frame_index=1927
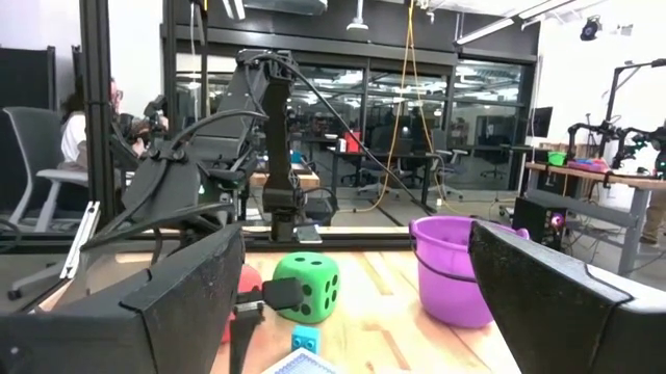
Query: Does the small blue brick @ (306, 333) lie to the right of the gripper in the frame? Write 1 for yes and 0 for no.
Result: 0
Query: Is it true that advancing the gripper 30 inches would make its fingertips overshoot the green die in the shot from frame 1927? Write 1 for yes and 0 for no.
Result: 1
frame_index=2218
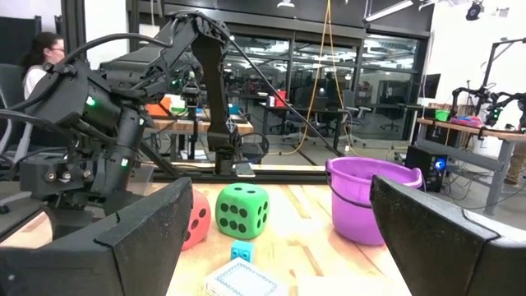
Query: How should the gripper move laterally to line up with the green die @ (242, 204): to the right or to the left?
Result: Left
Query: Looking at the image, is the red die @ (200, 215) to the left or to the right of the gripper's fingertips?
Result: Left
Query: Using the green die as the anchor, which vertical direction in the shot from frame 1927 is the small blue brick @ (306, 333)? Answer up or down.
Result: Down
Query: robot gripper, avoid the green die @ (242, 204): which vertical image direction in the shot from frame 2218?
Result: Up
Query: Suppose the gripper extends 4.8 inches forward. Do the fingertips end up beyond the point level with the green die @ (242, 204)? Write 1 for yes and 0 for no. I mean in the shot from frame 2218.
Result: 0
